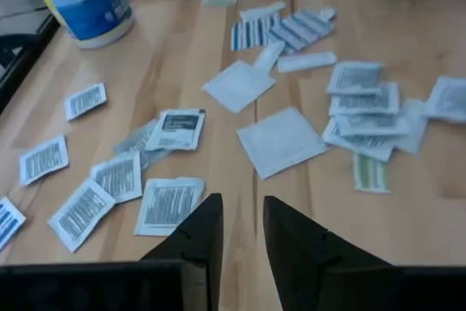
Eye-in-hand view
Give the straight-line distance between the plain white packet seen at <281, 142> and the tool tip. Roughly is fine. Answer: 16 centimeters
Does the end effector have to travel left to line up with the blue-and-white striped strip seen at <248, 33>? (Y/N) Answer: N
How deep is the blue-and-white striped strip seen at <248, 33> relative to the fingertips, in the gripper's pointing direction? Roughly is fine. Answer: 29 centimeters
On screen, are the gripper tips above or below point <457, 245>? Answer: Above
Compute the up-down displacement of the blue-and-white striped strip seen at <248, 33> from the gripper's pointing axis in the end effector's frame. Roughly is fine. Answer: Up 8 centimeters
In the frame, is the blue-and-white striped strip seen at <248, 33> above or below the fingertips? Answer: Above
